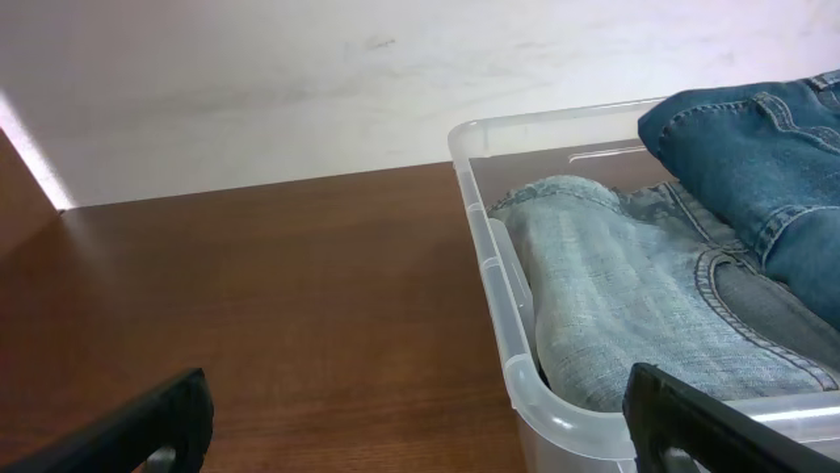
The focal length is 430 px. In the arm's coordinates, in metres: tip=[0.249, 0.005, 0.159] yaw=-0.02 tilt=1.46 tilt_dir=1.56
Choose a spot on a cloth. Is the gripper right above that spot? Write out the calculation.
Cloth: at (744, 139)
Going straight down, the gripper lands: below the picture
Gap right in the picture: about 0.205 m
Gap up in the picture: about 0.200 m
Picture right, in the arm's axes = (cos(yaw), sin(yaw)) = (cos(-0.02), sin(-0.02)) = (1.000, -0.020)
Picture up, in the arm's axes = (-sin(yaw), cos(yaw)) = (0.020, 1.000)
Move = gap right * picture right + gap up * picture up = 0.205 * (1.000, -0.020) + 0.200 * (0.020, 1.000) = (0.209, 0.196) m
New position = tip + move = (0.249, 0.005) + (0.209, 0.196) = (0.458, 0.201) m
Distance to move = sqrt(0.209^2 + 0.196^2) = 0.287 m
Lined up (within 0.02 m)? 0.287 >= 0.02, so no
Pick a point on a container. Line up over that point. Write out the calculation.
Container: at (512, 150)
Going straight down, the gripper lands: below the picture
Gap right in the picture: about 0.070 m
Gap up in the picture: about 0.277 m
Picture right, in the arm's axes = (cos(yaw), sin(yaw)) = (cos(-0.02), sin(-0.02)) = (1.000, -0.020)
Picture up, in the arm's axes = (-sin(yaw), cos(yaw)) = (0.020, 1.000)
Move = gap right * picture right + gap up * picture up = 0.070 * (1.000, -0.020) + 0.277 * (0.020, 1.000) = (0.076, 0.276) m
New position = tip + move = (0.249, 0.005) + (0.076, 0.276) = (0.325, 0.281) m
Distance to move = sqrt(0.076^2 + 0.276^2) = 0.286 m
Lined up before the move (within 0.02 m)? 0.286 >= 0.02, so no
